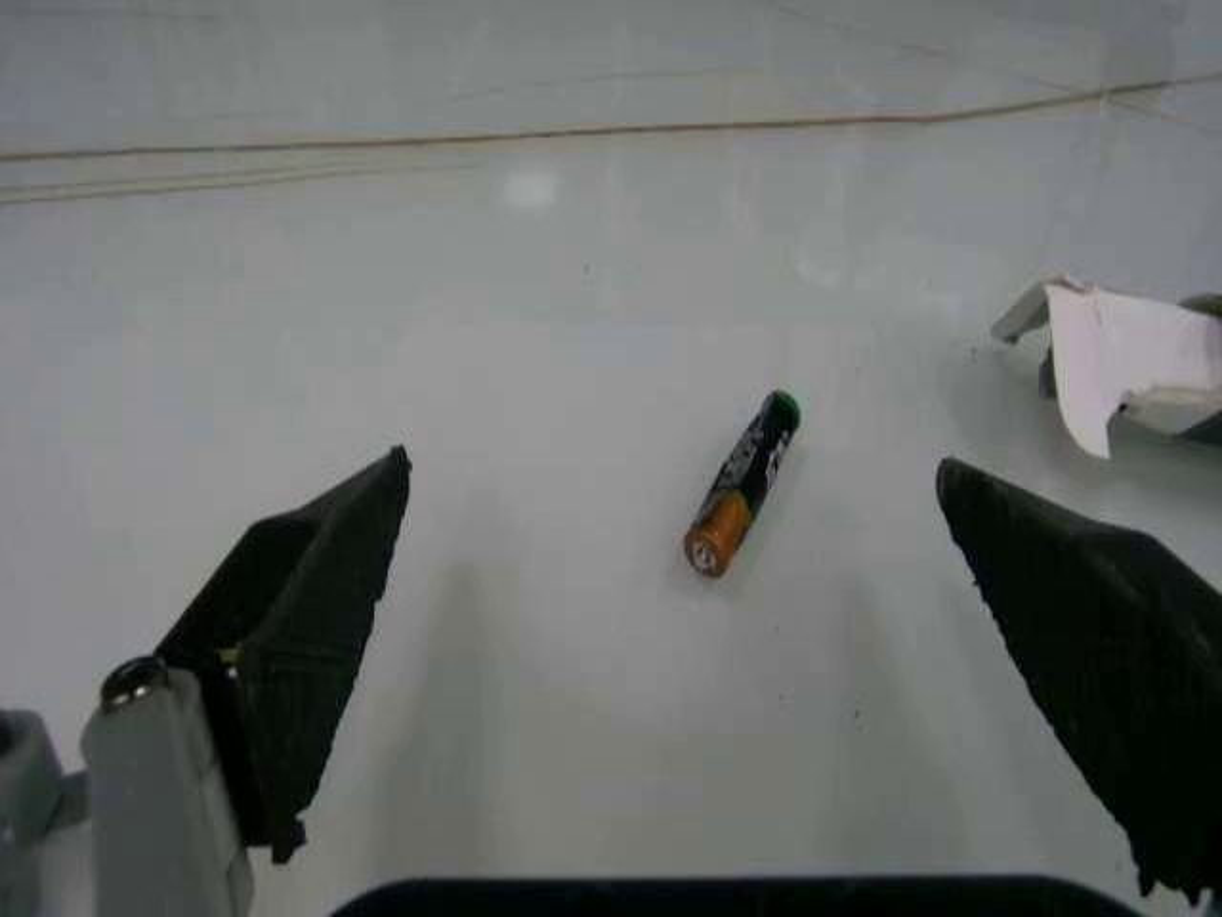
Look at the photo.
What's the end-to-end length of the small battery? Give it in mm.
42 mm

Give the depth of the small battery relative to the camera. Give it in mm.
124 mm

